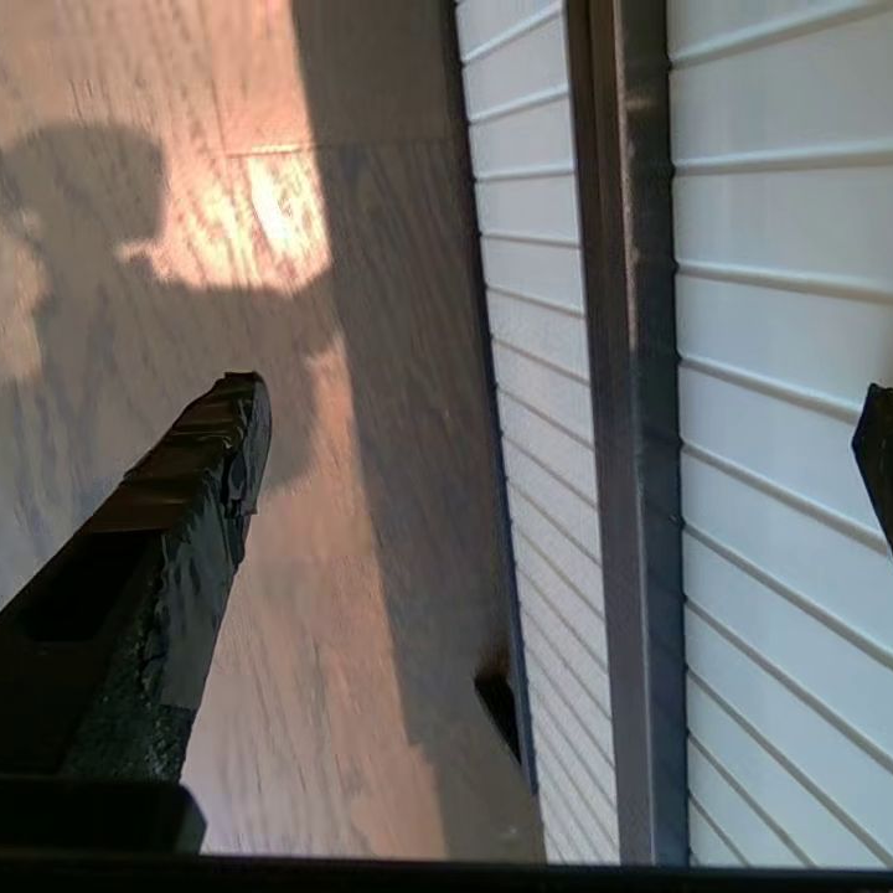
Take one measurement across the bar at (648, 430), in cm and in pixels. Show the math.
Actual size ≈ 2.4 cm
Edges: (594, 434), (679, 429)
Apparent size = √((679 - 594)² + (434 - 429)²) = 85 px
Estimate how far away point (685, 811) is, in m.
0.24
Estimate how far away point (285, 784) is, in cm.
51.7
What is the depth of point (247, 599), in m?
0.48
